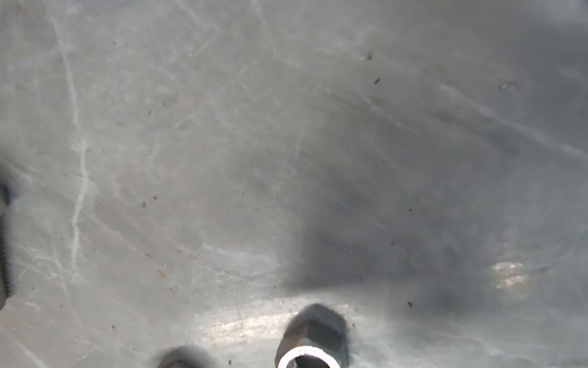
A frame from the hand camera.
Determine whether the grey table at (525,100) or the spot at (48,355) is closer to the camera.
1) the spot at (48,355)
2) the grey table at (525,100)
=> 2)
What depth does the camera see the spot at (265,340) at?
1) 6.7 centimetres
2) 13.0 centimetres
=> 2)
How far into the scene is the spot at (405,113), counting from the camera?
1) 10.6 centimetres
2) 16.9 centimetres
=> 1)
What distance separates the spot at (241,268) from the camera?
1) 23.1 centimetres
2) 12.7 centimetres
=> 2)
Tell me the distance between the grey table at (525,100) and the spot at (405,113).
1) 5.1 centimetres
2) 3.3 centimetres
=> 2)
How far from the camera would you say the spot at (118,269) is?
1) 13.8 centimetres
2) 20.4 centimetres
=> 1)
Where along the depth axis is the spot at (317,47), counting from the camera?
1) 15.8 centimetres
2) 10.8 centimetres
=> 2)
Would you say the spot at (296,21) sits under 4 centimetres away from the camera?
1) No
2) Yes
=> 1)
